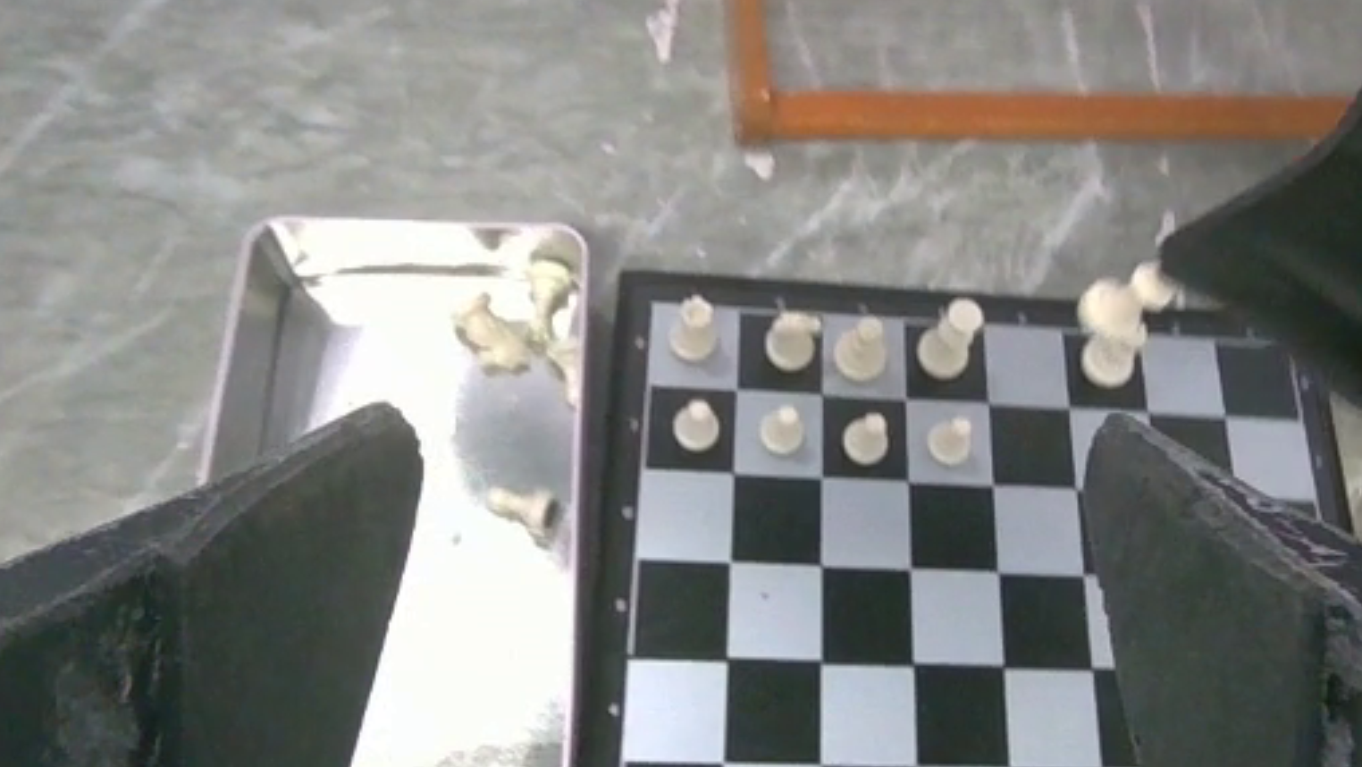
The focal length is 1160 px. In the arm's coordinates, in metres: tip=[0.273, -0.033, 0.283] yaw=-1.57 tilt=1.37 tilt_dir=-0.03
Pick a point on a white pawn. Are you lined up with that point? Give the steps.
White pawn: at (945, 349)
Going straight down, the gripper lands at: (662, 707)
Error right in the picture ≈ 0.097 m
Error up in the picture ≈ 0.129 m
Picture right, in the arm's axes = (cos(yaw), sin(yaw)) = (cos(-1.57), sin(-1.57)) = (0.001, -1.000)
Picture up, in the arm's axes = (-sin(yaw), cos(yaw)) = (1.000, 0.001)
Move = error right · picture right + error up · picture up = 0.097 · (0.001, -1.000) + 0.129 · (1.000, 0.001) = (0.129, -0.097) m
Goal = tip + move = (0.273, -0.033) + (0.129, -0.097) = (0.402, -0.130) m
Distance to move = √(0.129² + (-0.097)²) = 0.161 m
Lined up (within 0.02 m)? 0.161 ≥ 0.02, so no
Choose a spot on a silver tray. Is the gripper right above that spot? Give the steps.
Silver tray: at (352, 290)
Going straight down, the gripper lands at: (662, 707)
Error right in the picture ≈ -0.125 m
Error up in the picture ≈ 0.146 m
Picture right, in the arm's axes = (cos(yaw), sin(yaw)) = (cos(-1.57), sin(-1.57)) = (0.001, -1.000)
Picture up, in the arm's axes = (-sin(yaw), cos(yaw)) = (1.000, 0.001)
Move = error right · picture right + error up · picture up = -0.125 · (0.001, -1.000) + 0.146 · (1.000, 0.001) = (0.146, 0.125) m
Goal = tip + move = (0.273, -0.033) + (0.146, 0.125) = (0.419, 0.092) m
Distance to move = √(0.146² + 0.125²) = 0.192 m
Lined up (within 0.02 m)? 0.192 ≥ 0.02, so no
